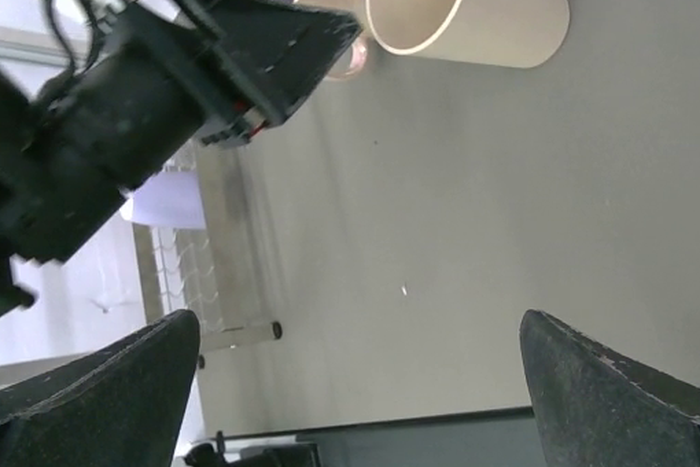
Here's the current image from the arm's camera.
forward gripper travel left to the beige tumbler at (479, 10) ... 21.9 centimetres
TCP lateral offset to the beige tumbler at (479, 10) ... right 6.6 centimetres
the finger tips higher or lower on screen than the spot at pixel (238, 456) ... higher
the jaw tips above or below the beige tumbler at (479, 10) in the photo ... below
